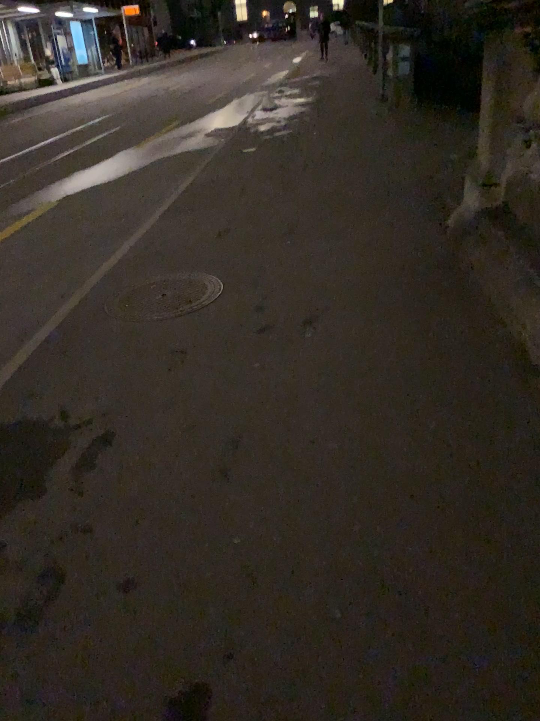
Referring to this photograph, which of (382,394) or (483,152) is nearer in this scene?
(382,394)

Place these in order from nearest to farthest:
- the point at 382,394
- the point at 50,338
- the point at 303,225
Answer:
the point at 382,394 < the point at 50,338 < the point at 303,225

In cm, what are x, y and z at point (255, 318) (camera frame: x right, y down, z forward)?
(-7, -19, 325)

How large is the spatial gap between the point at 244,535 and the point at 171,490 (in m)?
0.36

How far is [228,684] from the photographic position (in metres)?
1.42

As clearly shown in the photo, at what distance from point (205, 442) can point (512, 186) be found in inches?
88.4

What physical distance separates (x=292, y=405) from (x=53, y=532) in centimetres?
101

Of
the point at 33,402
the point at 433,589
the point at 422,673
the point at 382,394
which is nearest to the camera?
the point at 422,673

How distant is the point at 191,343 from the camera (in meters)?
3.06

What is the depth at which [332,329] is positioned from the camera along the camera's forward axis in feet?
9.91

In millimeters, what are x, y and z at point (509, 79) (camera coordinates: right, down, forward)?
(1302, -1481, 3230)

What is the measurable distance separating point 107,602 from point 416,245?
3.01 meters

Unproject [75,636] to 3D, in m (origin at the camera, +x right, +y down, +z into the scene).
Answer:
(-0.51, 0.76, 1.59)

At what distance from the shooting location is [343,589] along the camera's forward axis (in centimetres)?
163

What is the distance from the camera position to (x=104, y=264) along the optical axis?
4.44 meters

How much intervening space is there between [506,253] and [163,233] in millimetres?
2897

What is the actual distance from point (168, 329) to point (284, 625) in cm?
198

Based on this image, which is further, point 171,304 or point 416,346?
point 171,304

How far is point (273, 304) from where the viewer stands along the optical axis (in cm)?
339

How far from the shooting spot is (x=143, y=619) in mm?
1613

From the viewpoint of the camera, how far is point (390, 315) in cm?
308

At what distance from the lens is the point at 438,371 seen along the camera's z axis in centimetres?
255

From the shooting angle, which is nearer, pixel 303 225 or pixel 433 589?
pixel 433 589
